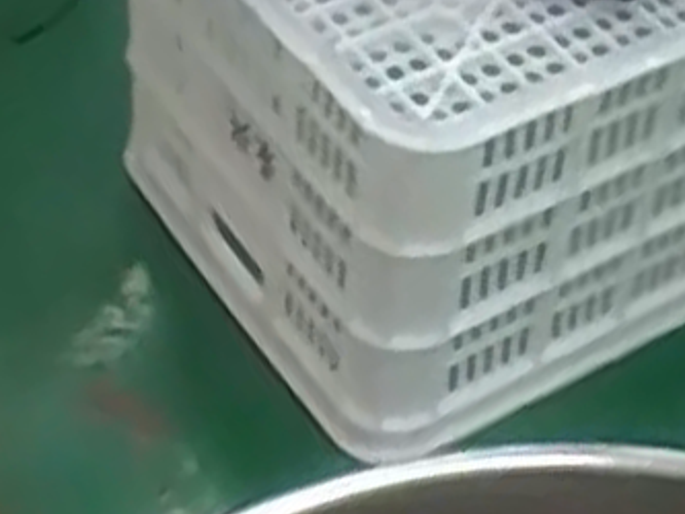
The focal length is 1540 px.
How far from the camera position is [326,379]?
118.7 cm

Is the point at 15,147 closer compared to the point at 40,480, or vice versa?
the point at 40,480

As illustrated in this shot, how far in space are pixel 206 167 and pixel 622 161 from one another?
1.117 ft

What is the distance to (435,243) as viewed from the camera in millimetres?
1036

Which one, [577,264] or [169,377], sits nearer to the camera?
[577,264]

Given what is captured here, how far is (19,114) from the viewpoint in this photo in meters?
1.520

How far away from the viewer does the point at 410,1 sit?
1.056 metres

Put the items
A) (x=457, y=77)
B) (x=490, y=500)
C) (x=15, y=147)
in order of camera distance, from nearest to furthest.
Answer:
(x=490, y=500), (x=457, y=77), (x=15, y=147)

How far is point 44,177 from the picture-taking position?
149.5 cm

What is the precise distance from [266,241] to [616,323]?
0.295m

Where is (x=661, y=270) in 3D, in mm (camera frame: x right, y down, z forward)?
(259, 11, 1249)

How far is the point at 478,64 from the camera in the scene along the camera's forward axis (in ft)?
3.314

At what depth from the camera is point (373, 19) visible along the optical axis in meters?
1.040

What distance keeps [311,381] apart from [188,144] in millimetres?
220

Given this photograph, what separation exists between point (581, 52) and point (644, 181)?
0.528 ft

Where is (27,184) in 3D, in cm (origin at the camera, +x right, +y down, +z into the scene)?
(-30.6, -7.1, 149.1)

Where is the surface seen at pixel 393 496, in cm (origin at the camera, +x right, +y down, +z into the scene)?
(1.8, 8.4, 54.9)

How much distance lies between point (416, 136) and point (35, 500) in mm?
423

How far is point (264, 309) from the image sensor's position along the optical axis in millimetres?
1211

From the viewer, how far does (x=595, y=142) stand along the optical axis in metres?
1.069

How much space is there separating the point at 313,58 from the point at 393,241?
0.134 m

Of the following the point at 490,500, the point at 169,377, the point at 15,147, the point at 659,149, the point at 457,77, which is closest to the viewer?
the point at 490,500
